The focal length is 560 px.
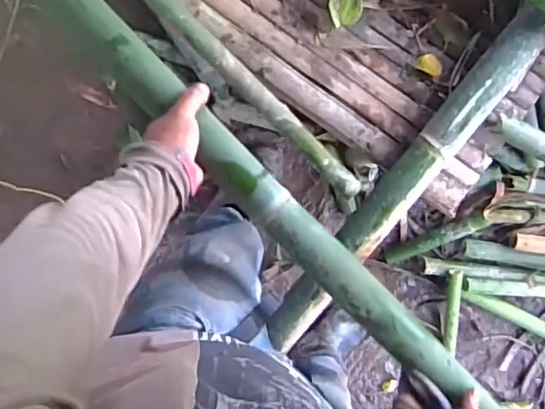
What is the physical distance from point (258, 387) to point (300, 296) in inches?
16.73

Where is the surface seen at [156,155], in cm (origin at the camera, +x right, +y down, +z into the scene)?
(-12.1, -5.2, 61.0)

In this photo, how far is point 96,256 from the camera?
1.472 ft

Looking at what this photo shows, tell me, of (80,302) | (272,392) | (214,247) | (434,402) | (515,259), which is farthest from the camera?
(515,259)

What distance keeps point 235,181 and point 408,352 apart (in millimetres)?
307

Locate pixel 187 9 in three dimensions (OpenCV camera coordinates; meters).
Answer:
(-0.127, -0.299, 0.871)

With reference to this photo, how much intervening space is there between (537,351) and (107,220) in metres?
1.323

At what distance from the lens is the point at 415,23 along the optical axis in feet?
2.831

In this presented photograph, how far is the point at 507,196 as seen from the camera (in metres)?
1.336

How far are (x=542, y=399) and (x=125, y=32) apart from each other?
4.509 feet

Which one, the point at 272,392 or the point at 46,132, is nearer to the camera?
the point at 272,392

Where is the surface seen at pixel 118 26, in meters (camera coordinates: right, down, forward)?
(-0.185, -0.217, 0.700)

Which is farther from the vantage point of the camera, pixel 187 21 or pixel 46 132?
pixel 46 132

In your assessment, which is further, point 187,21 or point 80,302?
point 187,21

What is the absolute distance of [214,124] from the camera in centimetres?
69.9

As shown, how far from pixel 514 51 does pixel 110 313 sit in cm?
66.4

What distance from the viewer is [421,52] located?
864mm

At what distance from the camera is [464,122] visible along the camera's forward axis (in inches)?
32.08

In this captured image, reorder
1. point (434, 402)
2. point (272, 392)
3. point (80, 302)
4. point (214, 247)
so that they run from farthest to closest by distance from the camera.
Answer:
point (214, 247) → point (434, 402) → point (272, 392) → point (80, 302)

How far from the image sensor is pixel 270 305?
0.809m

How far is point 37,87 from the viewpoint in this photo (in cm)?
143.8

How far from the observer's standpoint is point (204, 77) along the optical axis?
1339mm

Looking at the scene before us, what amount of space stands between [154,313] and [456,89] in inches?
21.19
